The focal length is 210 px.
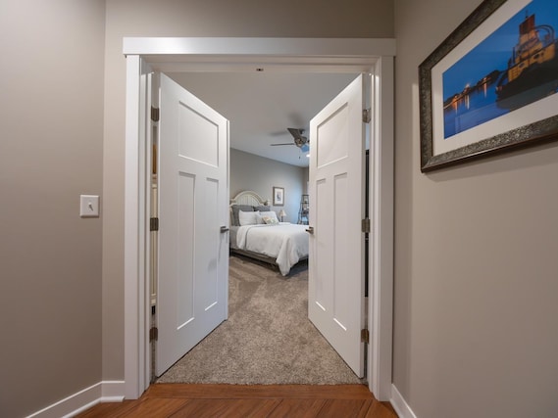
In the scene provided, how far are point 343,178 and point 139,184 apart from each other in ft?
4.22

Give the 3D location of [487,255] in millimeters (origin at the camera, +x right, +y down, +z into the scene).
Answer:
(674, 152, 707)

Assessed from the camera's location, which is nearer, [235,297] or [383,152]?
[383,152]

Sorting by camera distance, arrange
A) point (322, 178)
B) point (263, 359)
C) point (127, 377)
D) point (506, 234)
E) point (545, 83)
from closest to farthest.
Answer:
point (545, 83)
point (506, 234)
point (127, 377)
point (263, 359)
point (322, 178)

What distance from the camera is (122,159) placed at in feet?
3.89

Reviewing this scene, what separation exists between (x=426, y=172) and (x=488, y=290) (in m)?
0.50

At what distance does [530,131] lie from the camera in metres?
0.58

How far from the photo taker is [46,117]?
1.02m

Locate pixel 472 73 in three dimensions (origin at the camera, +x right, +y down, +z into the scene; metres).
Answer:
(0.65, -0.46, 0.74)

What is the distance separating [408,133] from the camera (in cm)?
109

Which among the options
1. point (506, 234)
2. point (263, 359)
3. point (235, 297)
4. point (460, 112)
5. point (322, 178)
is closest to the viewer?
point (506, 234)

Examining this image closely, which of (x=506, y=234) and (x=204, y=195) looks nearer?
(x=506, y=234)

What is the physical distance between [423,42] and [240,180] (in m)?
4.87

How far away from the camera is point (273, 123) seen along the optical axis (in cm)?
373

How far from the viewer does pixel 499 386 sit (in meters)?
0.67

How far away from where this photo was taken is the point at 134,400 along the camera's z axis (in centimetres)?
117

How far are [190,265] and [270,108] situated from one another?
2.51m

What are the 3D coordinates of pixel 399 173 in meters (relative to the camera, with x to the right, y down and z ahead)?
(0.64, -0.19, 1.16)

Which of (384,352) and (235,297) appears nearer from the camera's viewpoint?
(384,352)

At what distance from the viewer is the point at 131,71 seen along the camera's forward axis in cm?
118

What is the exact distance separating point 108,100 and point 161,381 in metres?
1.70

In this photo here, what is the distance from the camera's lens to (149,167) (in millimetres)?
1224

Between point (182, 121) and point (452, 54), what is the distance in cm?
149
